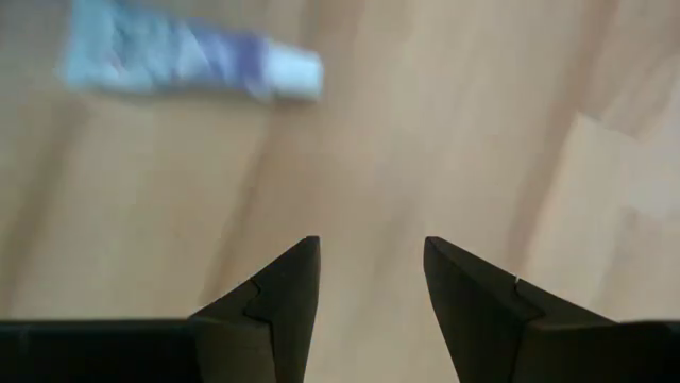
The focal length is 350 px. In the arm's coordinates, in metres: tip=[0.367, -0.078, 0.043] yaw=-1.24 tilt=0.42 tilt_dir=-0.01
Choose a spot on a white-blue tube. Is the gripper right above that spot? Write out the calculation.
White-blue tube: pixel (191, 59)
Spot straight below the gripper: (350, 241)
Error right in the image ≈ -0.064 m
Error up in the image ≈ 0.072 m
Image right, in the arm's axes = (cos(yaw), sin(yaw)) = (cos(-1.24), sin(-1.24)) = (0.325, -0.946)
Image up, in the arm's axes = (-sin(yaw), cos(yaw)) = (0.946, 0.325)
Move = error right · image right + error up · image up = -0.064 · (0.325, -0.946) + 0.072 · (0.946, 0.325) = (0.047, 0.084) m
New position = tip + move = (0.367, -0.078) + (0.047, 0.084) = (0.414, 0.006) m
Length of the move = √(0.047² + 0.084²) = 0.096 m
Lined up (within 0.02 m)? 0.096 ≥ 0.02, so no
